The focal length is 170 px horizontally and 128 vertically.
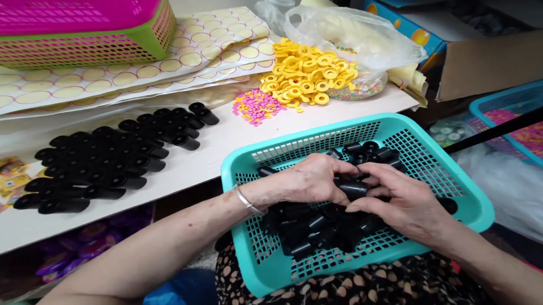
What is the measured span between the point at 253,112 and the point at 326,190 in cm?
27.7

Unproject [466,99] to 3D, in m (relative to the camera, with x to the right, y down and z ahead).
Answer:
(0.553, -0.195, 0.381)

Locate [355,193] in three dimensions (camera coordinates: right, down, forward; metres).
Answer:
(0.106, 0.070, 0.213)

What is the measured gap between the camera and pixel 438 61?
0.310 metres

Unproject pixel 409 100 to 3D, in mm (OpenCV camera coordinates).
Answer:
(309, -152, 326)

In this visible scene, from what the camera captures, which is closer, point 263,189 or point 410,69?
point 263,189

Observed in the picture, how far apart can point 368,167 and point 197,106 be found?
14.18 inches

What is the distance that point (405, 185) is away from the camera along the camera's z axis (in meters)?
0.162

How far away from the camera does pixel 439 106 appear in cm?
43.4

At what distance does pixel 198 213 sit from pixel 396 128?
35.8cm

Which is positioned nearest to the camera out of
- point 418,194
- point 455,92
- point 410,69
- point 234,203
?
point 418,194

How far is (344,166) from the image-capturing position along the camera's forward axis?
0.675ft

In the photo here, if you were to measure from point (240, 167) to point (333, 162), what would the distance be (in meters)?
0.169

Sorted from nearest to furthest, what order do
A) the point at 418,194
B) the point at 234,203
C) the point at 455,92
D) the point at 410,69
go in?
the point at 418,194
the point at 234,203
the point at 410,69
the point at 455,92

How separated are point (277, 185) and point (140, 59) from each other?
0.411 meters

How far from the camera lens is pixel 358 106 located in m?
0.351

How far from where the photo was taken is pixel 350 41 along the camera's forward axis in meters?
0.355

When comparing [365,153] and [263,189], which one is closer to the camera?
[263,189]

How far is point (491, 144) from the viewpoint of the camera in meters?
0.369

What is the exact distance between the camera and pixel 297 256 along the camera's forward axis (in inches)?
10.23

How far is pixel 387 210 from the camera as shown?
0.180 meters

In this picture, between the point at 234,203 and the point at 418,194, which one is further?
the point at 234,203

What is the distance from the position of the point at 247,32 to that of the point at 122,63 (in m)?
0.256
